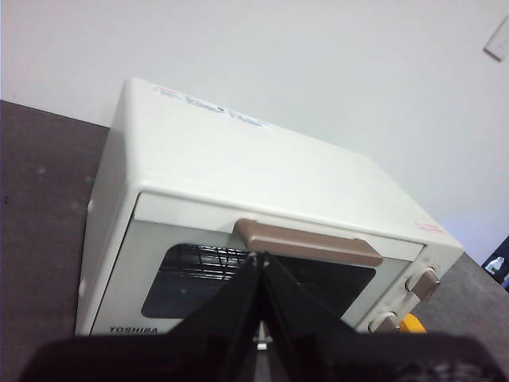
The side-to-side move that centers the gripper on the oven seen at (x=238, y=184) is two centimetres to the left.
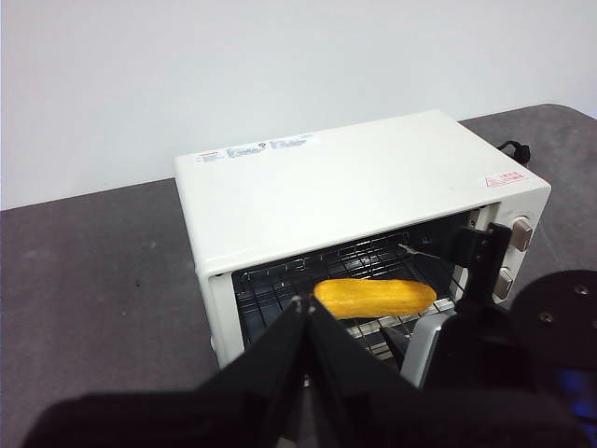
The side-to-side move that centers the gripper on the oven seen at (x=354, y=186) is five centimetres to the right.
